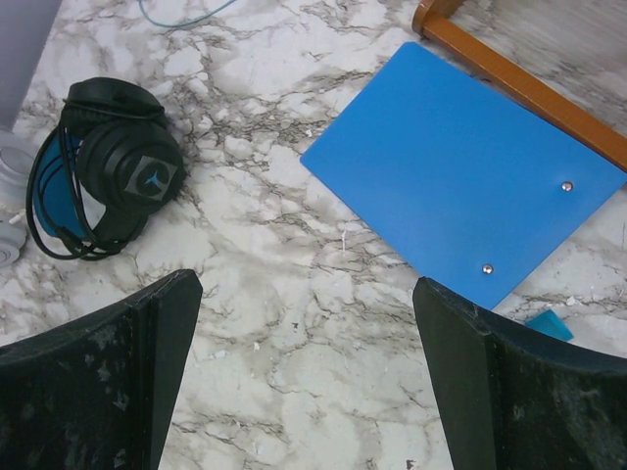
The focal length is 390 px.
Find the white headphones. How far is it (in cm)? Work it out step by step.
Position in the image: (18, 152)
Opposite edges: (18, 138), (18, 257)
Span in the image = 257 - 138 = 119 px
Physical span ~ 15.5 cm
Depth = focal length * physical span / span in the image = 390 * 15.5 / 119 = 50.8 cm
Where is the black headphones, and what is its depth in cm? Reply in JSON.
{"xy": [110, 149], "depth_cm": 35.2}
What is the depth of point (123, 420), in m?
0.094
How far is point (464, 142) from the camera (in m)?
0.336
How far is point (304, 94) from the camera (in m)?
0.408
